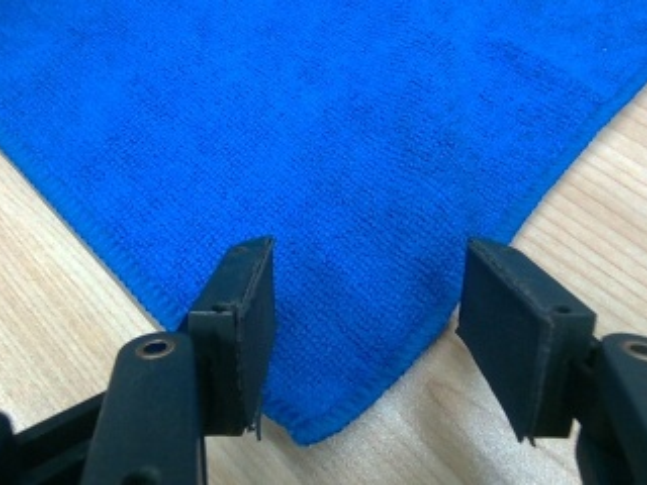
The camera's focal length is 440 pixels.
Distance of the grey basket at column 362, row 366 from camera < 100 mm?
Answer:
Not visible.
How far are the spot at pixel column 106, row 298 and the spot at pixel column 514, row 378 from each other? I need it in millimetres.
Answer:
103
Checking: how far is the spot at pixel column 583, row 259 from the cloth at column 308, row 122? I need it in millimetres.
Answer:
94
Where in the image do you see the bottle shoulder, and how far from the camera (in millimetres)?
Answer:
Not in view.
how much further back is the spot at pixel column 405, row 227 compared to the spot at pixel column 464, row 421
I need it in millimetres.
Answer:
21
